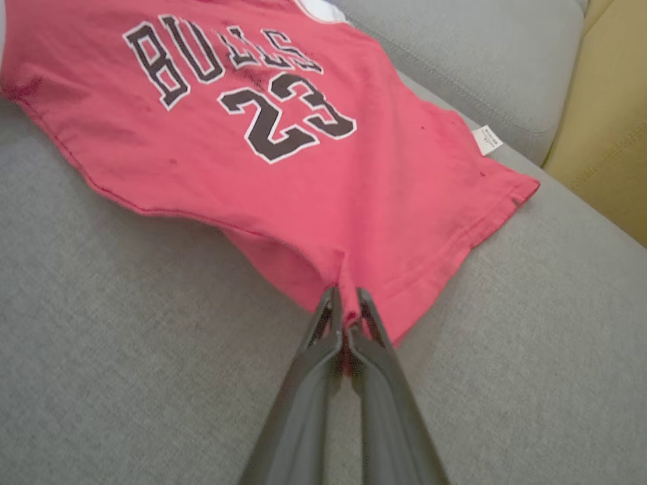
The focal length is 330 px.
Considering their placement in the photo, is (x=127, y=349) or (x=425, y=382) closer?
(x=127, y=349)

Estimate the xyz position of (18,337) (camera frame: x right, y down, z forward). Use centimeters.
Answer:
(-13.6, 4.2, 14.9)

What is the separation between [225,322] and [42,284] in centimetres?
8.5

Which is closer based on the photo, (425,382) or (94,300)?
(94,300)

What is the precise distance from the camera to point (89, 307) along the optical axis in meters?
0.160

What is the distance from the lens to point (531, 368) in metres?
0.215

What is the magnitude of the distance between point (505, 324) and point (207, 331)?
195mm

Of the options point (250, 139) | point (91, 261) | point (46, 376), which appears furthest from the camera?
point (250, 139)

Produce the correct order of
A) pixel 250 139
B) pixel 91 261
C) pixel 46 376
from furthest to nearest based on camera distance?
pixel 250 139 > pixel 91 261 > pixel 46 376

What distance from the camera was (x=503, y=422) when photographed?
0.624 ft

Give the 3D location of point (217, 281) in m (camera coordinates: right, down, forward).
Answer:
(-0.057, 0.021, 0.182)

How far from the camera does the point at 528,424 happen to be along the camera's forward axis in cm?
19.5

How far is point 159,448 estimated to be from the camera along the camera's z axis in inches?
5.62

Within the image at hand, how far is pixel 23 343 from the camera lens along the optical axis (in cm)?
14.9

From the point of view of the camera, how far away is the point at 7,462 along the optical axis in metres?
0.132

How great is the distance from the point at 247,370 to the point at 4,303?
0.114 meters

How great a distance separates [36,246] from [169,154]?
3.16 inches

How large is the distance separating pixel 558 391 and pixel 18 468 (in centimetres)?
29.9

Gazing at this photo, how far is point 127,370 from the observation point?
153mm

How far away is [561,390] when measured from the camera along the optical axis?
0.693ft

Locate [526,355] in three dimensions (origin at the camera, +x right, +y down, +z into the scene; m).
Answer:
(0.141, 0.079, 0.218)

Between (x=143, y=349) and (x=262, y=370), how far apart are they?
2.22 inches

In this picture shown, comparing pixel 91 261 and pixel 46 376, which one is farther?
pixel 91 261
